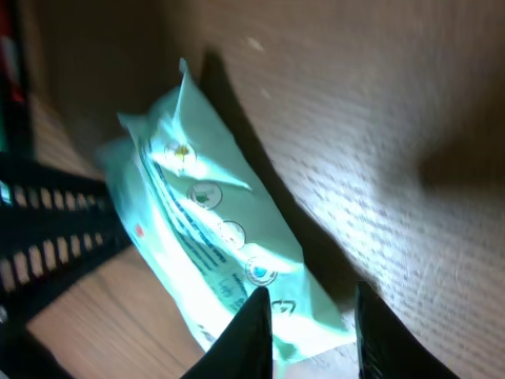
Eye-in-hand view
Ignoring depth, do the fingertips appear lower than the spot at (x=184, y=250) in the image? Yes.
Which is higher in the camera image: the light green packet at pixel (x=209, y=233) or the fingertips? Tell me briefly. The light green packet at pixel (x=209, y=233) is higher in the camera image.
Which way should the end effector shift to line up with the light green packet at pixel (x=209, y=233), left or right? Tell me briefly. Left, judging by the image.
